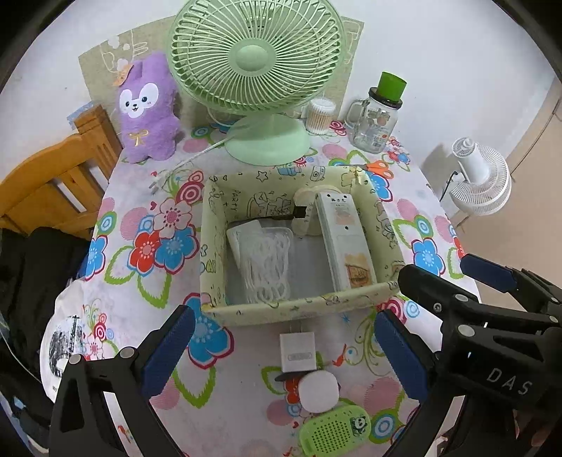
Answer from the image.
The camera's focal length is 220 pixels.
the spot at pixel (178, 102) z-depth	0.355 m
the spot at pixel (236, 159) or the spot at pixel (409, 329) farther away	the spot at pixel (236, 159)
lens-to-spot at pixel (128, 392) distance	0.046 m
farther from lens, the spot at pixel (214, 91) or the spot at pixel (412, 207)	the spot at pixel (412, 207)
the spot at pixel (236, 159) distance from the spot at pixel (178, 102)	0.207 m
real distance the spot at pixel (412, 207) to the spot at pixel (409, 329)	0.235 m
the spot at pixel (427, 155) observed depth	0.648 m
